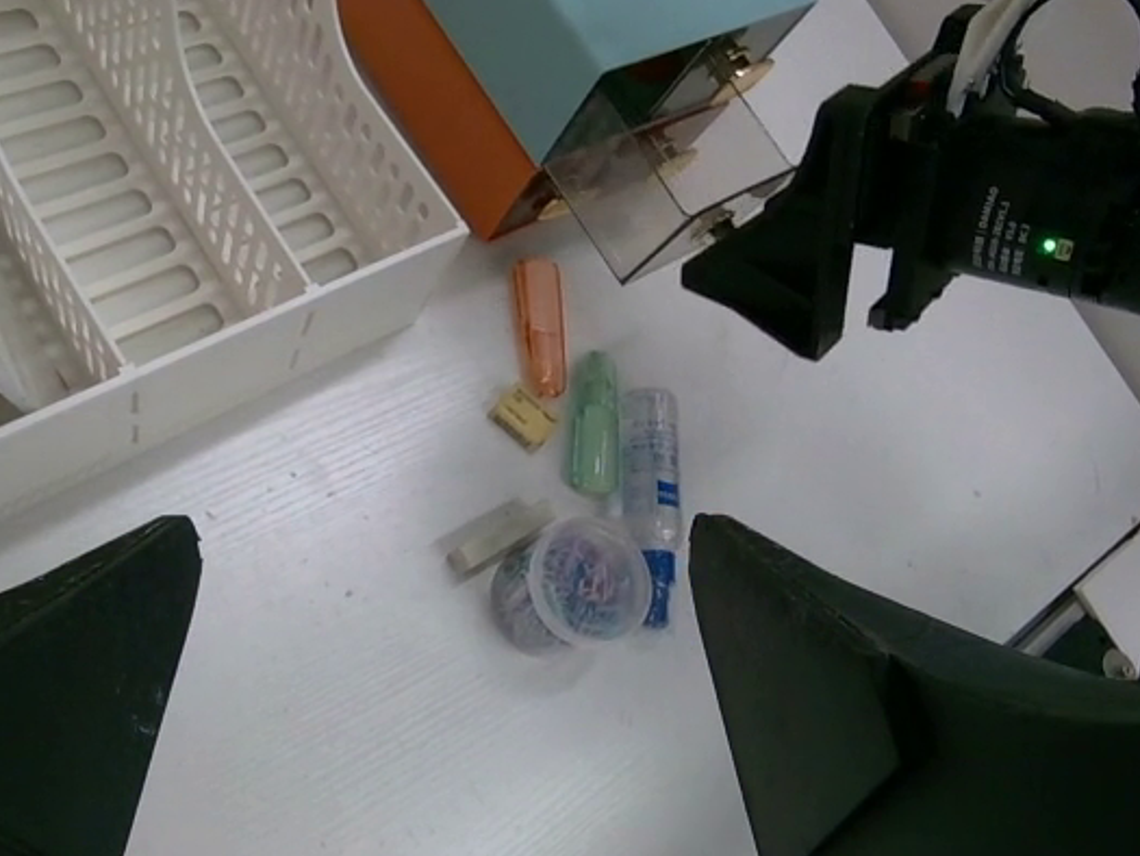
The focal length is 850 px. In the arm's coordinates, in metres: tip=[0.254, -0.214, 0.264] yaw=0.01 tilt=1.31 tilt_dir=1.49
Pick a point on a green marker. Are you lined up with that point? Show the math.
Green marker: pixel (593, 418)
Where the gripper would land if lowered vertically: (260, 696)
Offset right in the image ≈ 0.164 m
Offset up in the image ≈ 0.151 m
Image right, in the arm's axes = (cos(yaw), sin(yaw)) = (cos(0.01), sin(0.01)) = (1.000, 0.010)
Image up, in the arm's axes = (-sin(yaw), cos(yaw)) = (-0.010, 1.000)
Move = offset right × image right + offset up × image up = 0.164 × (1.000, 0.010) + 0.151 × (-0.010, 1.000) = (0.162, 0.153) m
Goal = tip + move = (0.254, -0.214) + (0.162, 0.153) = (0.416, -0.061) m
Distance to move = √(0.162² + 0.153²) = 0.223 m
Lined up (within 0.02 m)? 0.223 ≥ 0.02, so no
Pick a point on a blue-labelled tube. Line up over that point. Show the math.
Blue-labelled tube: pixel (650, 472)
Where the gripper would land if lowered vertically: (260, 696)
Offset right in the image ≈ 0.189 m
Offset up in the image ≈ 0.118 m
Image right, in the arm's axes = (cos(yaw), sin(yaw)) = (cos(0.01), sin(0.01)) = (1.000, 0.010)
Image up, in the arm's axes = (-sin(yaw), cos(yaw)) = (-0.010, 1.000)
Move = offset right × image right + offset up × image up = 0.189 × (1.000, 0.010) + 0.118 × (-0.010, 1.000) = (0.188, 0.120) m
Goal = tip + move = (0.254, -0.214) + (0.188, 0.120) = (0.442, -0.094) m
Distance to move = √(0.188² + 0.120²) = 0.223 m
Lined up before the move (within 0.02 m)? 0.223 ≥ 0.02, so no
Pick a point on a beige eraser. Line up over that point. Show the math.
Beige eraser: pixel (491, 537)
Where the gripper would land if lowered vertically: (260, 696)
Offset right in the image ≈ 0.103 m
Offset up in the image ≈ 0.077 m
Image right, in the arm's axes = (cos(yaw), sin(yaw)) = (cos(0.01), sin(0.01)) = (1.000, 0.010)
Image up, in the arm's axes = (-sin(yaw), cos(yaw)) = (-0.010, 1.000)
Move = offset right × image right + offset up × image up = 0.103 × (1.000, 0.010) + 0.077 × (-0.010, 1.000) = (0.102, 0.078) m
Goal = tip + move = (0.254, -0.214) + (0.102, 0.078) = (0.356, -0.136) m
Distance to move = √(0.102² + 0.078²) = 0.128 m
Lined up before the move (within 0.02 m)? 0.128 ≥ 0.02, so no
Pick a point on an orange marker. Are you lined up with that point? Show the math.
Orange marker: pixel (535, 326)
Where the gripper would land if lowered vertically: (260, 696)
Offset right in the image ≈ 0.129 m
Offset up in the image ≈ 0.201 m
Image right, in the arm's axes = (cos(yaw), sin(yaw)) = (cos(0.01), sin(0.01)) = (1.000, 0.010)
Image up, in the arm's axes = (-sin(yaw), cos(yaw)) = (-0.010, 1.000)
Move = offset right × image right + offset up × image up = 0.129 × (1.000, 0.010) + 0.201 × (-0.010, 1.000) = (0.127, 0.202) m
Goal = tip + move = (0.254, -0.214) + (0.127, 0.202) = (0.381, -0.012) m
Distance to move = √(0.127² + 0.202²) = 0.239 m
Lined up (within 0.02 m)? 0.239 ≥ 0.02, so no
